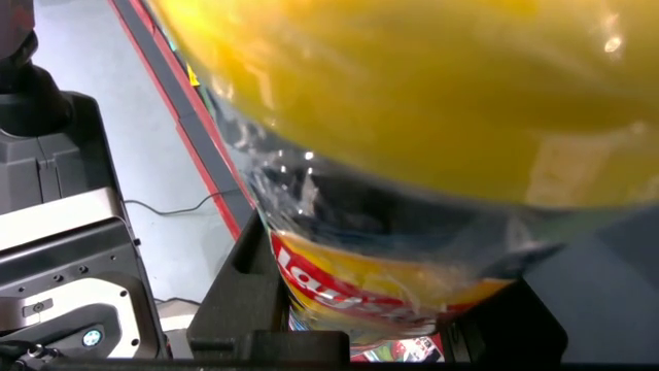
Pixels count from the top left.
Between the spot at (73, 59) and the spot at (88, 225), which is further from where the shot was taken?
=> the spot at (73, 59)
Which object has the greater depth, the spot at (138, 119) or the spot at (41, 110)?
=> the spot at (138, 119)
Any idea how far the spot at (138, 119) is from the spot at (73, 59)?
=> approx. 0.56 m
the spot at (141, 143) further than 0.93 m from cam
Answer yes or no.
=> yes
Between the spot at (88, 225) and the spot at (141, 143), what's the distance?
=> approx. 1.15 m
